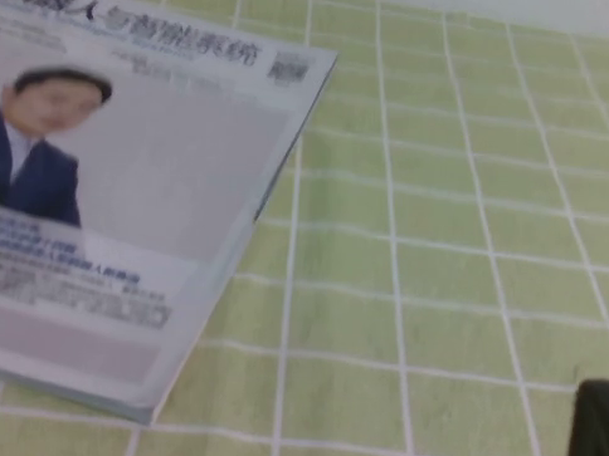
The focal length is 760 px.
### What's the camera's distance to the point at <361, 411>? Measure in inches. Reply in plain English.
The range from the camera to the point at <361, 411> is 11.3 in.

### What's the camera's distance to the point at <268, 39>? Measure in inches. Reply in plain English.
The range from the camera to the point at <268, 39> is 19.3 in.

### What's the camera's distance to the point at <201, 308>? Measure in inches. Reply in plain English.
The range from the camera to the point at <201, 308> is 12.2 in.

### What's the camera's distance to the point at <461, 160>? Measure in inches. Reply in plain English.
The range from the camera to the point at <461, 160> is 16.7 in.

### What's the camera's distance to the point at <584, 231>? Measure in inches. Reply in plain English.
The range from the camera to the point at <584, 231> is 15.4 in.

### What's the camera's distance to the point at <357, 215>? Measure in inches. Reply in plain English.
The range from the camera to the point at <357, 215> is 14.7 in.

